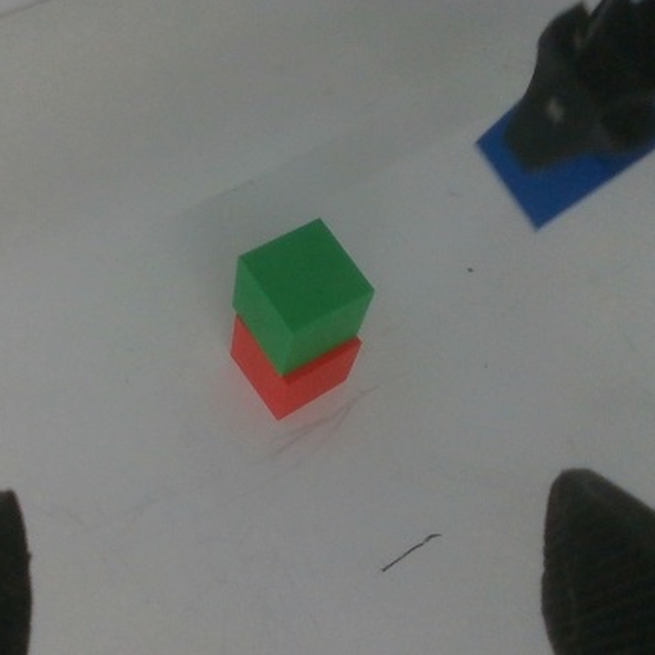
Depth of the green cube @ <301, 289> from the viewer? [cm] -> 41.1
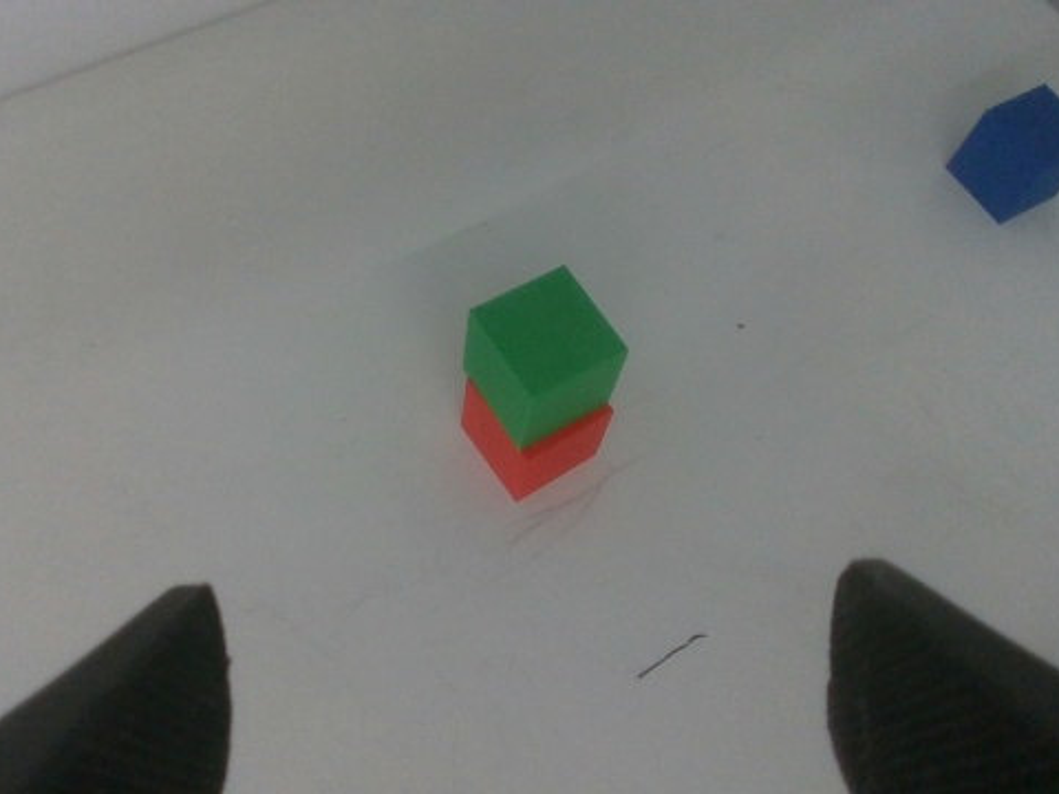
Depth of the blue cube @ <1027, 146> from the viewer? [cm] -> 56.8
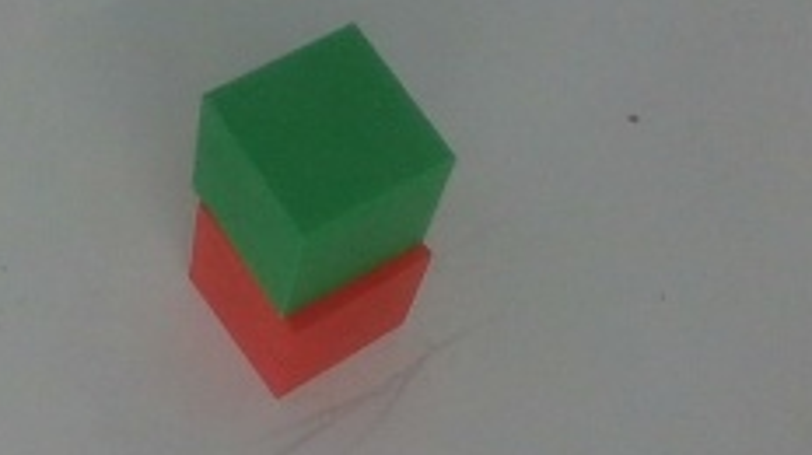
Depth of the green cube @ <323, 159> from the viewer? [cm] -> 40.9
